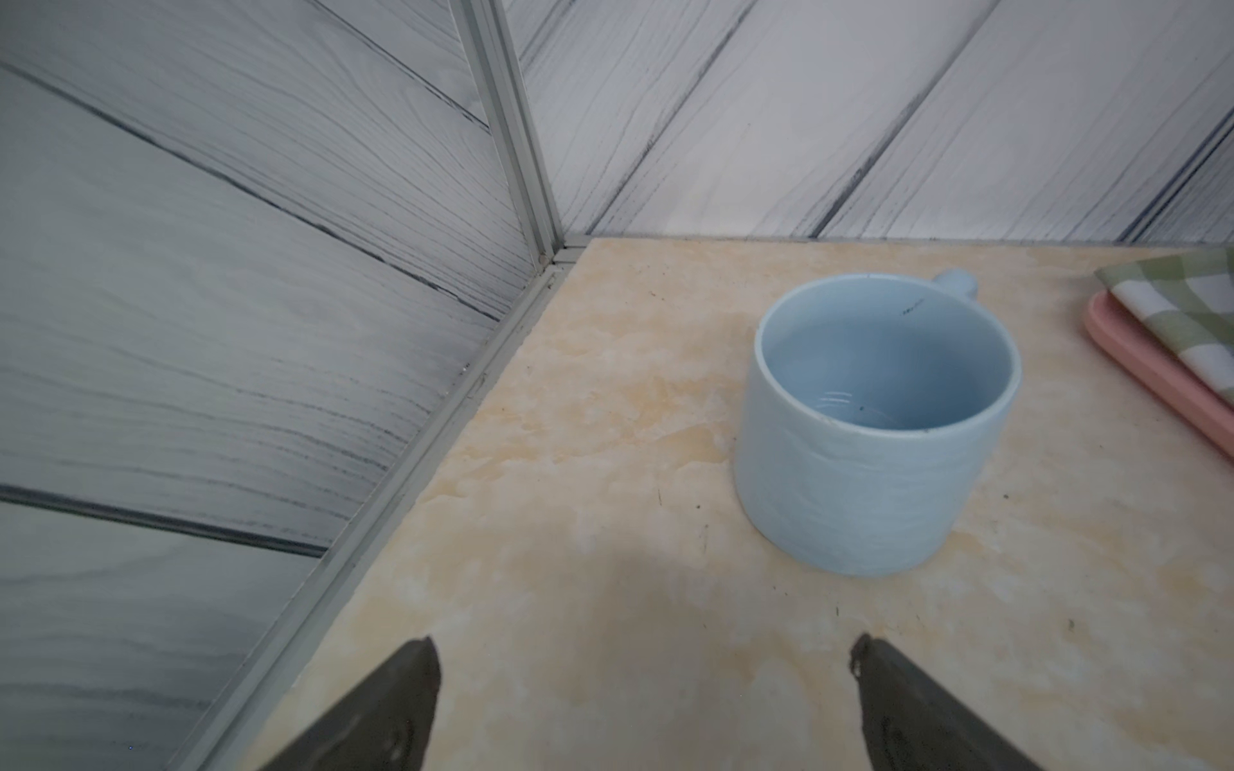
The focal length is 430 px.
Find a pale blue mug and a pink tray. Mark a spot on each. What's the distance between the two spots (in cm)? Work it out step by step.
Pale blue mug: pixel (869, 435), depth ≈ 14.0 cm
Pink tray: pixel (1135, 348), depth ≈ 24.0 cm
Offset in the image plane ≈ 20.9 cm
Depth offset = 24.0 - 14.0 = 10.0 cm
Straight-line distance = √(offset in the image plane² + depth offset²) = √(20.9² + 10.0²) = 23.2 cm
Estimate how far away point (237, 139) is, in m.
0.23
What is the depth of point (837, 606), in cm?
18.3
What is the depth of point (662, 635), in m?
0.19
